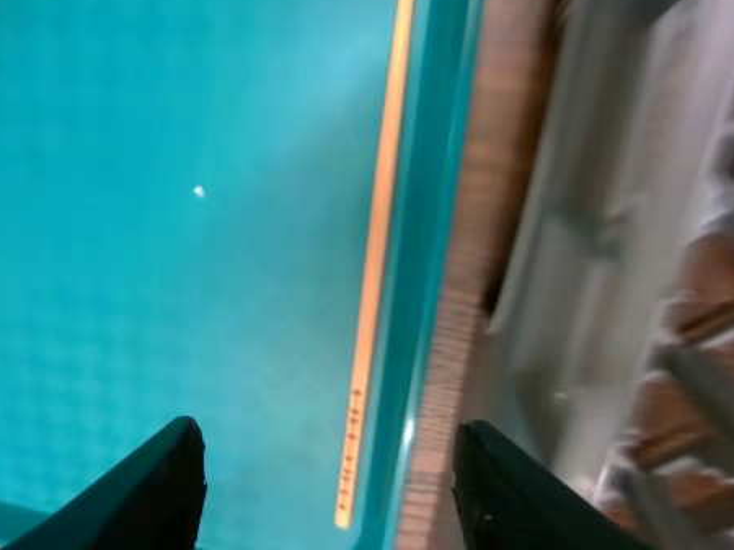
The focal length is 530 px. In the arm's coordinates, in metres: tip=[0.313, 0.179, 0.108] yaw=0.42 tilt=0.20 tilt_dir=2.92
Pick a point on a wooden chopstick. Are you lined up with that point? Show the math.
Wooden chopstick: pixel (379, 222)
Going straight down, the gripper lands at: (378, 253)
Error right in the image ≈ 0.000 m
Error up in the image ≈ 0.013 m
Image right, in the arm's axes = (cos(yaw), sin(yaw)) = (cos(0.42), sin(0.42)) = (0.913, 0.408)
Image up, in the arm's axes = (-sin(yaw), cos(yaw)) = (-0.408, 0.913)
Move = error right × image right + error up × image up = 0.000 × (0.913, 0.408) + 0.013 × (-0.408, 0.913) = (-0.005, 0.012) m
New position = tip + move = (0.313, 0.179) + (-0.005, 0.012) = (0.308, 0.191) m
Length of the move = √((-0.005)² + 0.012²) = 0.013 m
Lined up (within 0.02 m)? 0.013 < 0.02, so yes
